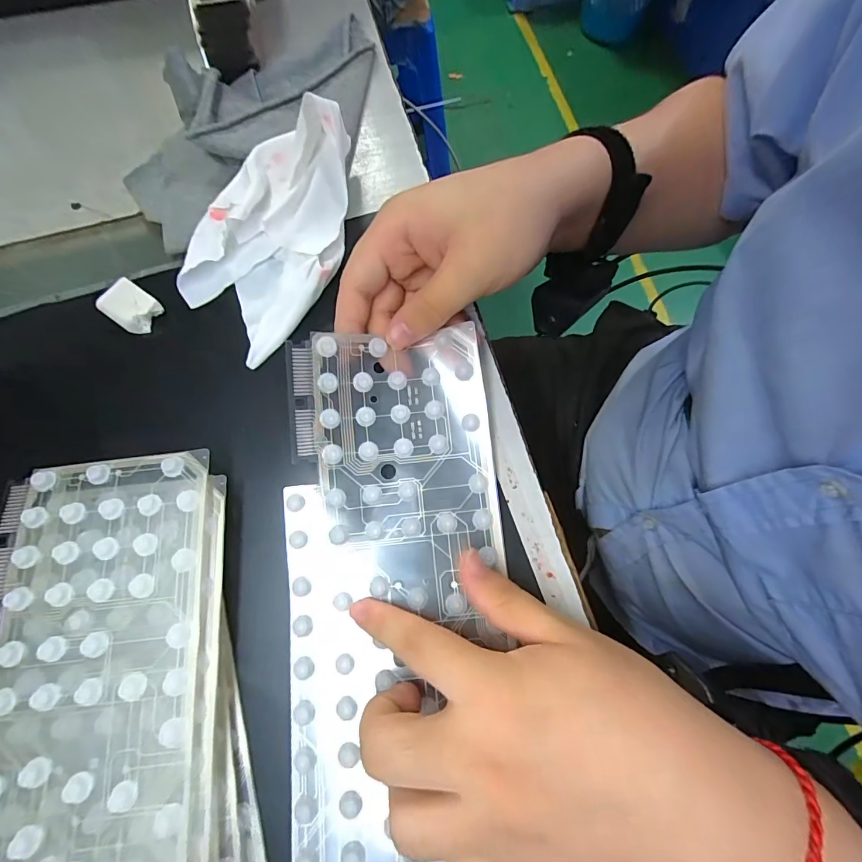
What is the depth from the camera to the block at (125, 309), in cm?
26.7
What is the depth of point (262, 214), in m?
0.253
